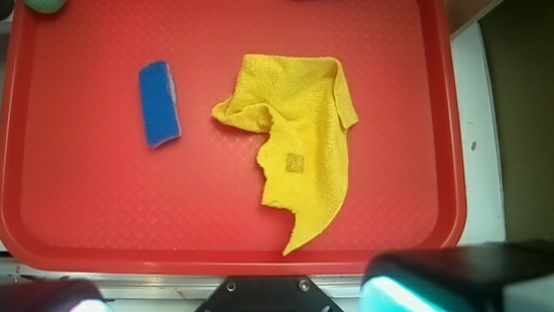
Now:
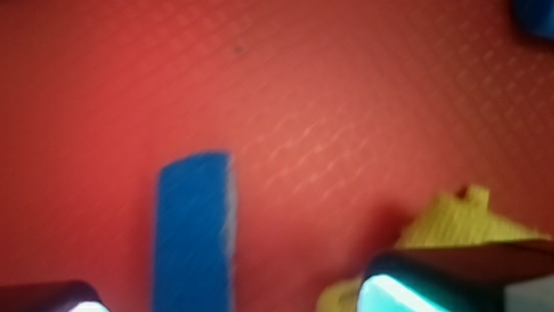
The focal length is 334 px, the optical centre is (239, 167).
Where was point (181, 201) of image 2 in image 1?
[148, 82]
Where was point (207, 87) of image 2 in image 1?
[154, 43]
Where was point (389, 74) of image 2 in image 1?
[232, 24]
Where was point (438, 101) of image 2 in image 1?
[256, 31]
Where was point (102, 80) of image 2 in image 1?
[106, 48]
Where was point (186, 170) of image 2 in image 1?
[148, 70]
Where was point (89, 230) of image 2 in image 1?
[110, 112]
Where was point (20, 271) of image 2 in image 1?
[79, 138]
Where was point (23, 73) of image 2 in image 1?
[68, 52]
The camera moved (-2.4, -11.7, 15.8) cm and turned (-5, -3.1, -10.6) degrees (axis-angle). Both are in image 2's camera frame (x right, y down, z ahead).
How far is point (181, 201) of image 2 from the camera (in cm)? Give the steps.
Same point in image 1: (148, 82)
Lens distortion: small
With the camera's turn undone = (148, 82) rotated by (5, 3.1, 10.6) degrees = (185, 37)
Disparity in y = 37 - 201 = -164 px
Pixels from centre = 37 - 167 = -130 px
Depth = (focal length * move down - pixels from centre * move ahead) / disparity = (334 * (-11.7) - (-130) * 15.8) / (-164) = (-3907.8 - (-2054)) / (-164) = -1853.8 / (-164) = 11.3 cm
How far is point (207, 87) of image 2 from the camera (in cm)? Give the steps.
Same point in image 1: (154, 43)
Lens distortion: small
With the camera's turn undone = (154, 43) rotated by (5, 3.1, 10.6) degrees = (198, -2)
Disparity in y = -2 - 87 = -89 px
Pixels from centre = -2 - 167 = -169 px
Depth = (focal length * move down - pixels from centre * move ahead) / disparity = (334 * (-11.7) - (-169) * 15.8) / (-89) = (-3907.8 - (-2670.2)) / (-89) = -1237.6 / (-89) = 13.9 cm
